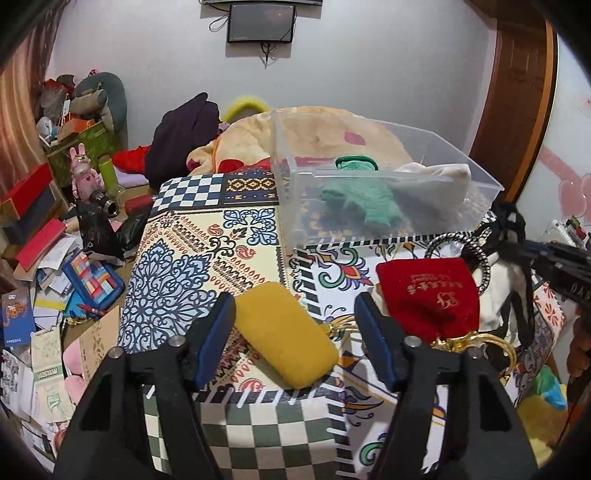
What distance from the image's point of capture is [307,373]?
0.102 metres

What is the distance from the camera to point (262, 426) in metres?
0.094

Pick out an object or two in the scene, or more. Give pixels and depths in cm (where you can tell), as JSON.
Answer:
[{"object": "black-and-white braided cord", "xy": [480, 255]}, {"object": "red velvet pouch", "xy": [432, 299], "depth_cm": 11.5}, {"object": "yellow sponge", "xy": [284, 336], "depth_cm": 10.9}, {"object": "clear plastic bin", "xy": [480, 174]}, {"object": "beige blanket", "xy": [332, 126], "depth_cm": 26.4}, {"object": "black fabric strap", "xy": [513, 225]}]

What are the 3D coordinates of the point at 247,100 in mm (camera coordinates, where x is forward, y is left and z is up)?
(1273, 321, 903)

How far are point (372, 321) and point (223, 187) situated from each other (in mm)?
225

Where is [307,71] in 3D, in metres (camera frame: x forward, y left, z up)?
(1.203, -0.072, 1.102)

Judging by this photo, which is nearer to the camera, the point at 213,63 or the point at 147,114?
the point at 213,63

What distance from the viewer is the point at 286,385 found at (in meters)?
0.114

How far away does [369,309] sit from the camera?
9.3cm

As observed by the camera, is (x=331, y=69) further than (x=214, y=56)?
Yes

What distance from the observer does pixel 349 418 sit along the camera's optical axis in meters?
0.099

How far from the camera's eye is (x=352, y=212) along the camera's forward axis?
0.170 m

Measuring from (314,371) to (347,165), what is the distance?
0.219 metres

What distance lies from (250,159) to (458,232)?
0.538 meters

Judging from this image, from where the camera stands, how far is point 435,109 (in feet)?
4.800

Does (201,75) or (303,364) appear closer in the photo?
(303,364)

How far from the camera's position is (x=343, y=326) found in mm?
143

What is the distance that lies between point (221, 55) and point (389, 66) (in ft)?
3.845
